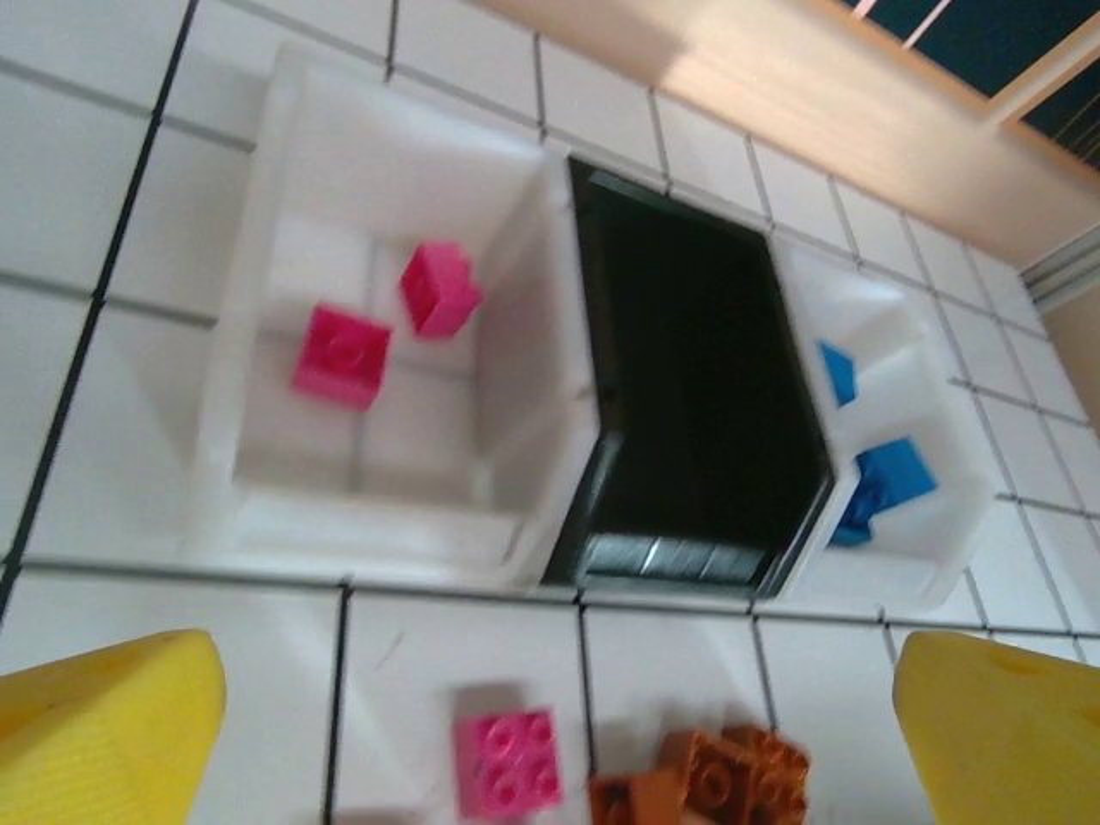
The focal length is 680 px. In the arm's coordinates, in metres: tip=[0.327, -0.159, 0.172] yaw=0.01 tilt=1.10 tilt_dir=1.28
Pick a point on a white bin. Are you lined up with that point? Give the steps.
White bin: at (444, 485)
Spot straight below the gripper: (295, 758)
Error right in the picture: about 0.040 m
Error up in the picture: about 0.105 m
Picture right, in the arm's axes = (cos(yaw), sin(yaw)) = (cos(0.01), sin(0.01)) = (1.000, 0.010)
Picture up, in the arm's axes = (-sin(yaw), cos(yaw)) = (-0.010, 1.000)
Move = error right * picture right + error up * picture up = 0.040 * (1.000, 0.010) + 0.105 * (-0.010, 1.000) = (0.039, 0.105) m
New position = tip + move = (0.327, -0.159) + (0.039, 0.105) = (0.366, -0.054) m
Distance to move = sqrt(0.039^2 + 0.105^2) = 0.112 m
Lined up (within 0.02 m)? 0.112 >= 0.02, so no
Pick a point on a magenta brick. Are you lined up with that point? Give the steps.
Magenta brick: at (440, 293)
Spot straight below the gripper: (295, 758)
Error right in the picture: about 0.019 m
Error up in the picture: about 0.177 m
Picture right, in the arm's axes = (cos(yaw), sin(yaw)) = (cos(0.01), sin(0.01)) = (1.000, 0.010)
Picture up, in the arm's axes = (-sin(yaw), cos(yaw)) = (-0.010, 1.000)
Move = error right * picture right + error up * picture up = 0.019 * (1.000, 0.010) + 0.177 * (-0.010, 1.000) = (0.017, 0.177) m
New position = tip + move = (0.327, -0.159) + (0.017, 0.177) = (0.344, 0.018) m
Distance to move = sqrt(0.017^2 + 0.177^2) = 0.178 m
Lined up (within 0.02 m)? 0.178 >= 0.02, so no
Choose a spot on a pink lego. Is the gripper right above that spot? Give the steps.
Pink lego: at (506, 755)
Spot straight below the gripper: (295, 758)
Error right in the picture: about 0.064 m
Error up in the picture: about 0.002 m
Picture right, in the arm's axes = (cos(yaw), sin(yaw)) = (cos(0.01), sin(0.01)) = (1.000, 0.010)
Picture up, in the arm's axes = (-sin(yaw), cos(yaw)) = (-0.010, 1.000)
Move = error right * picture right + error up * picture up = 0.064 * (1.000, 0.010) + 0.002 * (-0.010, 1.000) = (0.064, 0.003) m
New position = tip + move = (0.327, -0.159) + (0.064, 0.003) = (0.391, -0.156) m
Distance to move = sqrt(0.064^2 + 0.003^2) = 0.064 m
Lined up (within 0.02 m)? 0.064 >= 0.02, so no
